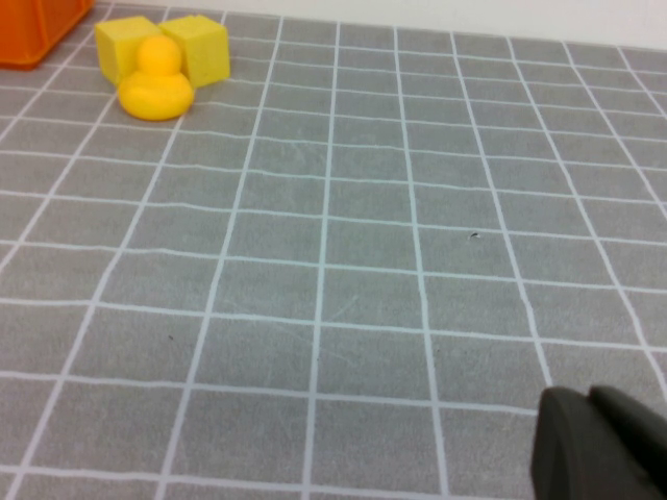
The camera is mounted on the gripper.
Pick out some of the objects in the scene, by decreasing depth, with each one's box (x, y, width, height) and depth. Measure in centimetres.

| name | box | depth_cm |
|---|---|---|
| yellow cube | [159, 16, 71, 72] | 44.4 |
| yellow cube | [95, 16, 67, 69] | 42.0 |
| yellow rubber duck | [118, 35, 76, 86] | 40.9 |

